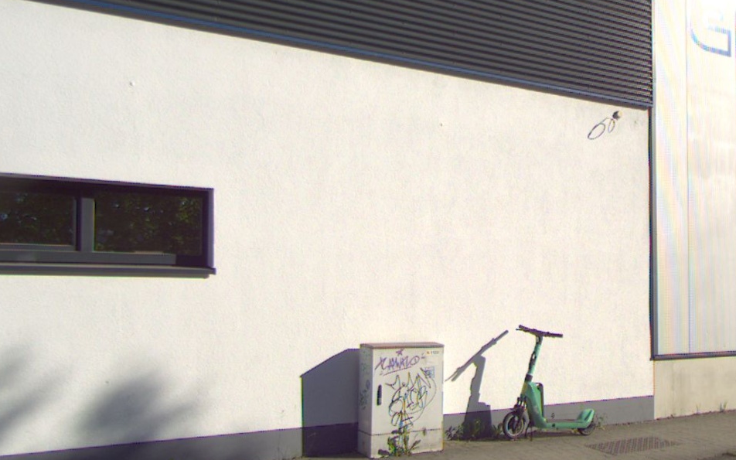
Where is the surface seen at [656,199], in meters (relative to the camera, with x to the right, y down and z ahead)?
(3.74, -0.40, 9.50)

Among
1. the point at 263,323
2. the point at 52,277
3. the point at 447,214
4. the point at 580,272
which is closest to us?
the point at 52,277

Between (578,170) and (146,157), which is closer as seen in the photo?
(146,157)

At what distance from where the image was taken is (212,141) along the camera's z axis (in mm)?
7299

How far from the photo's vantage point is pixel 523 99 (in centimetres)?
877

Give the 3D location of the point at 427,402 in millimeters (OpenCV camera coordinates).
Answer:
(598, 1651, 7517)

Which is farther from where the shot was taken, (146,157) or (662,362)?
(662,362)

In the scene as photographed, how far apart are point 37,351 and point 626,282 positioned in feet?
21.1

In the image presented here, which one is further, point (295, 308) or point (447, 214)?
point (447, 214)

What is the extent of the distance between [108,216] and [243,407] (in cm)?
397

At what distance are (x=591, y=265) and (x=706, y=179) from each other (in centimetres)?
235

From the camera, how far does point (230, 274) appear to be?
23.9ft

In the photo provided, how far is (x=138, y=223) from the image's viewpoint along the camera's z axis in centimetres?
1033

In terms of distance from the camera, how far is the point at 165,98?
718 cm

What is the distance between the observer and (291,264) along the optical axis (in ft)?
24.7

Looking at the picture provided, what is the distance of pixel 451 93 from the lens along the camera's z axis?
27.6ft

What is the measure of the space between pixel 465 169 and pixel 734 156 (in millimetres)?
4419

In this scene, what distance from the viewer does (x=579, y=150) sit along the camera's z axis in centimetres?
906

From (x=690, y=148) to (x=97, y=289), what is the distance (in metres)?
7.37

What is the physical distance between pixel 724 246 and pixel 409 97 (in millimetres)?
5073

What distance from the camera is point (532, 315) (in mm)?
8576

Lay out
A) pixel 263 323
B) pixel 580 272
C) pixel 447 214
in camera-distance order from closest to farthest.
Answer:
1. pixel 263 323
2. pixel 447 214
3. pixel 580 272

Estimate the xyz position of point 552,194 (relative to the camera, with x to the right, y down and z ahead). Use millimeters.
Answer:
(2177, -409, 8837)
